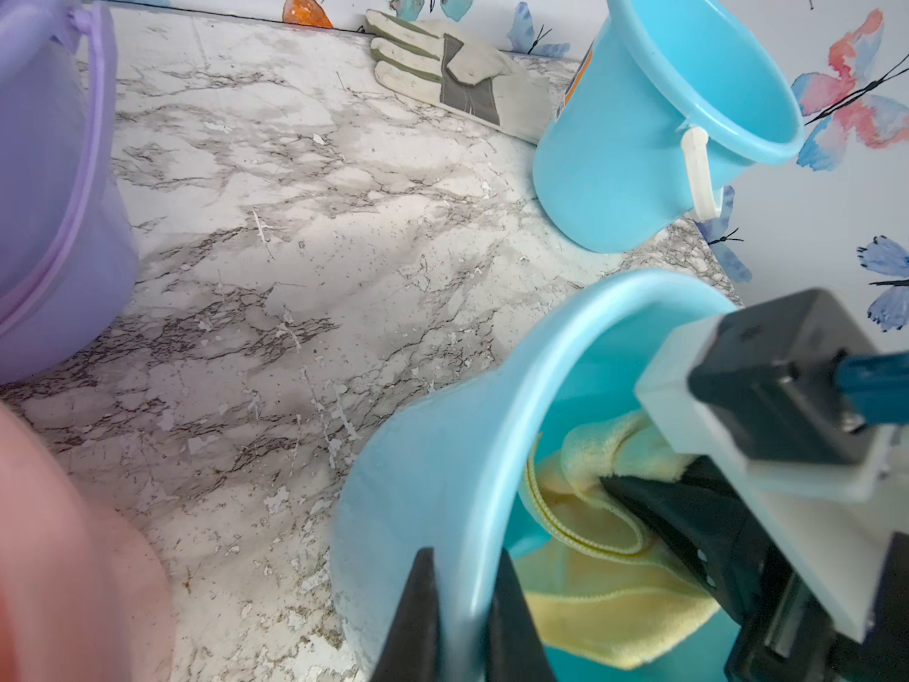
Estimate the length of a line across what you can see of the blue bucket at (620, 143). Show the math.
Actual size ≈ 17.0 cm
Opposite edges: (592, 47), (716, 212)
Size in pixels = sqrt((716 - 592)^2 + (212 - 47)^2) = 206 px
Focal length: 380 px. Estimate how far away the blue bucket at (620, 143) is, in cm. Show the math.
Depth = focal length * actual size / size in pixels = 380 * 17.0 / 206 = 31.4 cm
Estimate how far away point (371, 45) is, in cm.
44.4
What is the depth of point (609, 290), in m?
0.10
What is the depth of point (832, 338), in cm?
9.2
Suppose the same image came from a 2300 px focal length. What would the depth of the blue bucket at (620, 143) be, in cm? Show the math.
Depth = focal length * actual size / size in pixels = 2300 * 17.0 / 206 = 189.8 cm
